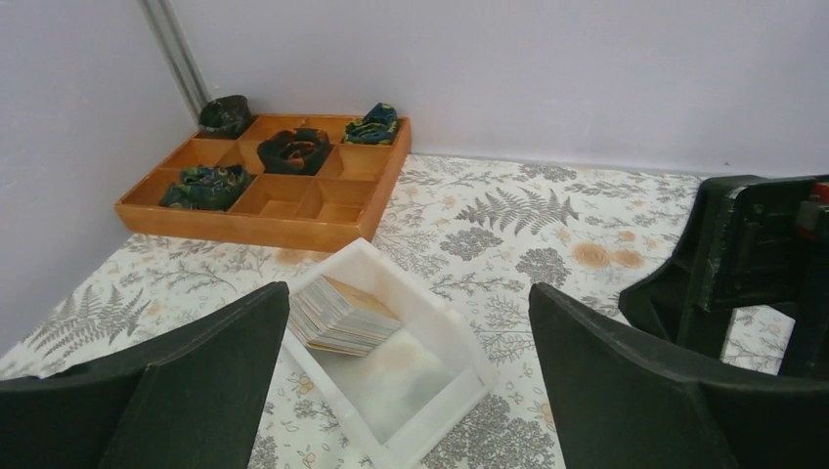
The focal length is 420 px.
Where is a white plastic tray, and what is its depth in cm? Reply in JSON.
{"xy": [401, 393], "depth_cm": 37.9}
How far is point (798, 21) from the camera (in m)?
0.45
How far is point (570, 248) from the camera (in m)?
0.49
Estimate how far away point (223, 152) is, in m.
0.65
